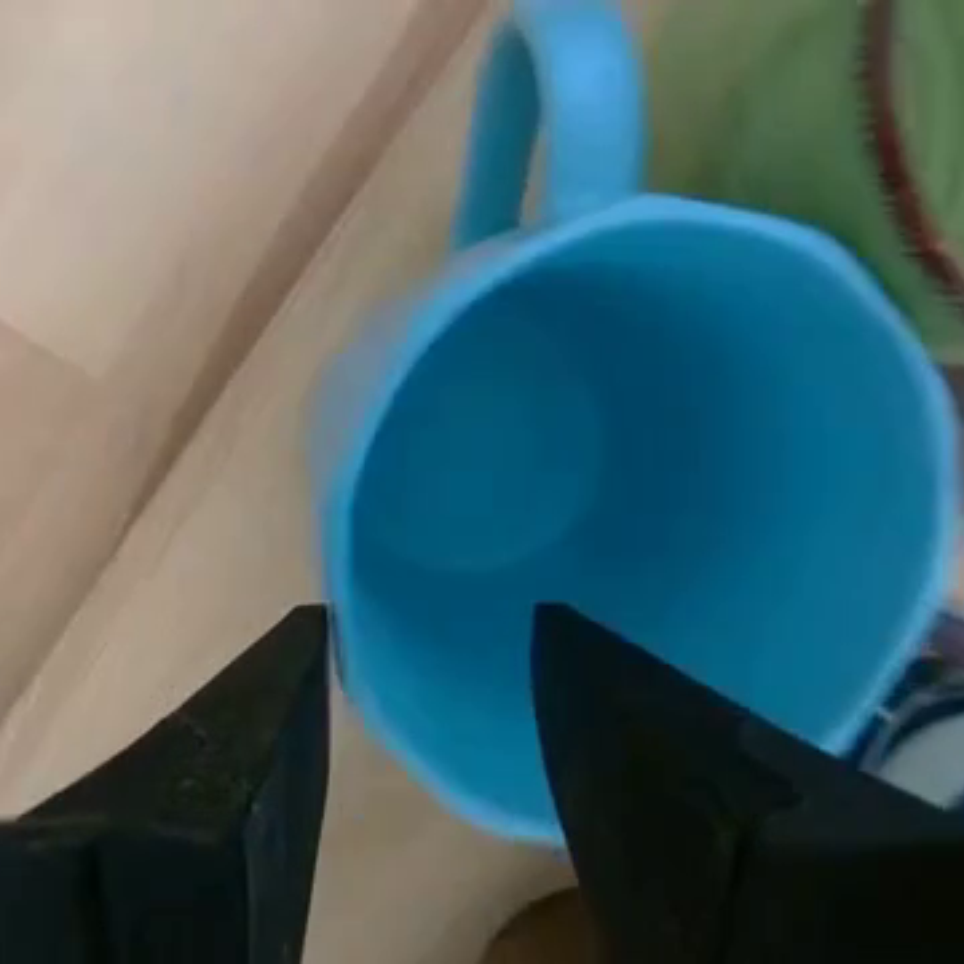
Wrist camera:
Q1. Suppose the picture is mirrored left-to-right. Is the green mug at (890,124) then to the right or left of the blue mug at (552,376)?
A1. left

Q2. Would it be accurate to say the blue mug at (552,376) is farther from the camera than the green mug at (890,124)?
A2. yes

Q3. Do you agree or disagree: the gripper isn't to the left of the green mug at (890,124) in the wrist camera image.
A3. disagree

